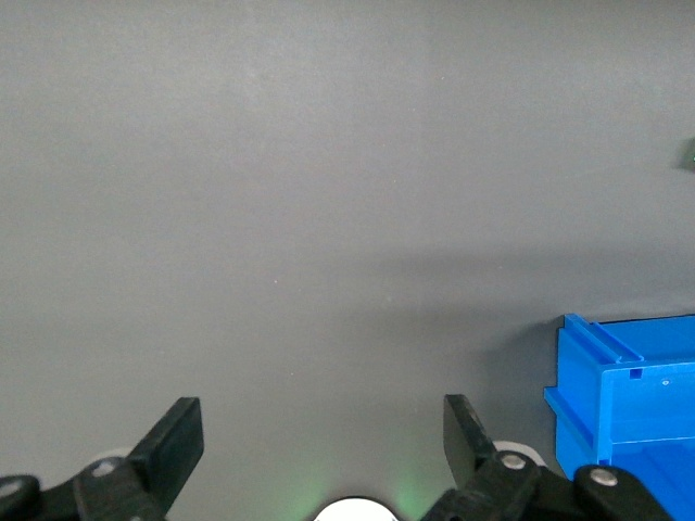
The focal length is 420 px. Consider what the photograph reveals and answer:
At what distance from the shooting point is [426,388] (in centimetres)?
61.7

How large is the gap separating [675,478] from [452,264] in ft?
1.434

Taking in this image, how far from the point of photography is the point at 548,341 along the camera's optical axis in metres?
0.595

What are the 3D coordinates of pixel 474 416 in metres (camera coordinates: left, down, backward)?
(-0.039, 0.047, -0.131)

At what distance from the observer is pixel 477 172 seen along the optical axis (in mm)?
537

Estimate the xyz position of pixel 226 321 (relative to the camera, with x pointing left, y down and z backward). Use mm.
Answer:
(176, 80, -596)

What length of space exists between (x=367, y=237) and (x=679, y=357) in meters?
0.400

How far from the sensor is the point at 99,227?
1.852 feet

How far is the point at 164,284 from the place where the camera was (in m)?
0.584

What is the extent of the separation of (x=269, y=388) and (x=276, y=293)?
0.487ft

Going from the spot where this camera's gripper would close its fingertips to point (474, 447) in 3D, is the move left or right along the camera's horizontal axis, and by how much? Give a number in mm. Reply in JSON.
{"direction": "right", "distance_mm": 44}

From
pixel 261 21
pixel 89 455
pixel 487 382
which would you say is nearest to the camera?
pixel 261 21

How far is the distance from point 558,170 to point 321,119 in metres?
0.308

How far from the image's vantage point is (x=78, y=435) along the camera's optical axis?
64.8 cm

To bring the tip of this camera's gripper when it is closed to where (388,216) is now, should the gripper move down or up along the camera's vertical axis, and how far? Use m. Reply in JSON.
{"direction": "up", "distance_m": 0.126}

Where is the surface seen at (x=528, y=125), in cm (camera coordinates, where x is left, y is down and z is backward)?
(-22.1, -17.4, -52.2)

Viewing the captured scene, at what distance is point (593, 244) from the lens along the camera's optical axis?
55.8cm

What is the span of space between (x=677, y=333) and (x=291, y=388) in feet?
1.731

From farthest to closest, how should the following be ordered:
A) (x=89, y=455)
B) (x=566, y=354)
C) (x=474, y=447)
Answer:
(x=89, y=455) → (x=566, y=354) → (x=474, y=447)

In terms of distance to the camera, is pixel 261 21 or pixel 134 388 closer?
pixel 261 21

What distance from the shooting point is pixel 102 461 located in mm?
107

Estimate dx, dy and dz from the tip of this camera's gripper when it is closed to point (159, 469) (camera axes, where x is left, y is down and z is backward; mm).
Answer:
(44, -4, 46)

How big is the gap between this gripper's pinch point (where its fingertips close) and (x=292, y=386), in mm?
478

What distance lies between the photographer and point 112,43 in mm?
506

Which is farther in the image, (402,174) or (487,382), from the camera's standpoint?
(487,382)

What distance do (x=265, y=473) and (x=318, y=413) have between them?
142 mm
